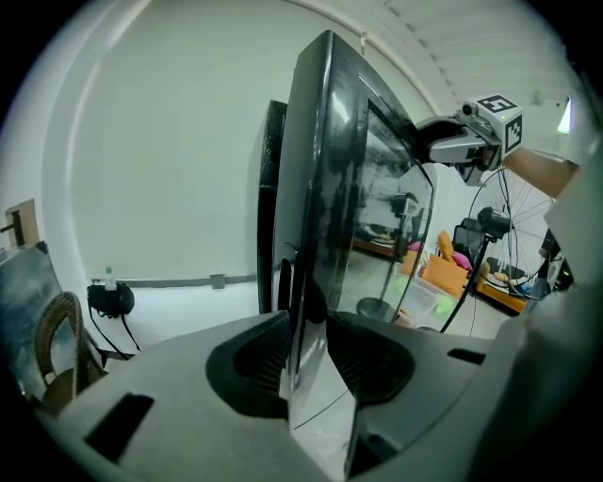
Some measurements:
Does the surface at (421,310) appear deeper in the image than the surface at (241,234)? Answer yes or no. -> Yes.
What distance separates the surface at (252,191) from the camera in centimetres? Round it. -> 67 cm.
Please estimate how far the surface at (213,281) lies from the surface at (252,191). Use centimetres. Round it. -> 56 cm.
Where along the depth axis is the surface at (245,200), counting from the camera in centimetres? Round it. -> 67 cm.
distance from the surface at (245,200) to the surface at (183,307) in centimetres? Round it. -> 65 cm.
